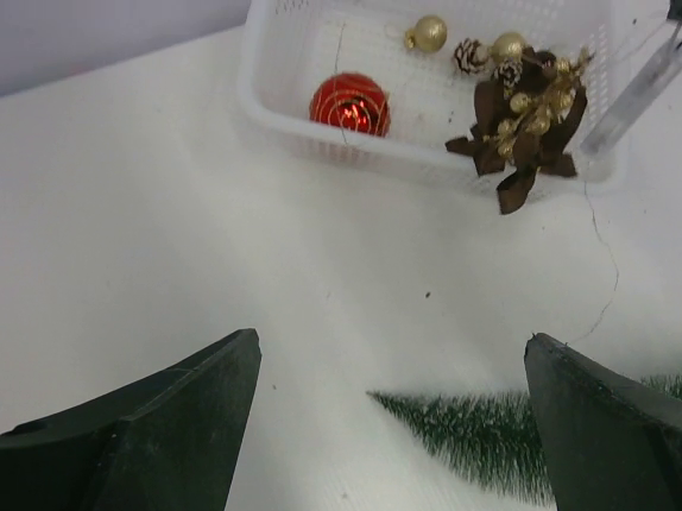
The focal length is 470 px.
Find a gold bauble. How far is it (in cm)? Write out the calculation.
Position in the image: (429, 35)
Edge pixels: (416, 48), (442, 22)
Span in pixels = sqrt((442 - 416)^2 + (48 - 22)^2) = 37 px
Real span ≈ 3.9 cm
Depth = focal length * real span / span in pixels = 470 * 3.9 / 37 = 49.5 cm
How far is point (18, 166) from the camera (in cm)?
42.7
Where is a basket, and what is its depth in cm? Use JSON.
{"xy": [300, 42], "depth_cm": 48.4}
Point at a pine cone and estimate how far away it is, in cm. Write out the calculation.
Position in the image: (471, 58)
Edge pixels: (453, 56), (488, 56)
Span in pixels = 488 - 453 = 35 px
Real span ≈ 3.9 cm
Depth = focal length * real span / span in pixels = 470 * 3.9 / 35 = 52.4 cm
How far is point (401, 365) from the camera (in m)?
0.435
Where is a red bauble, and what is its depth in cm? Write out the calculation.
Position in the image: (349, 101)
Edge pixels: (315, 92), (389, 110)
Span in pixels = sqrt((389 - 315)^2 + (110 - 92)^2) = 76 px
Real span ≈ 7.0 cm
Depth = focal length * real span / span in pixels = 470 * 7.0 / 76 = 43.3 cm
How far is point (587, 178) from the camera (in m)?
0.431
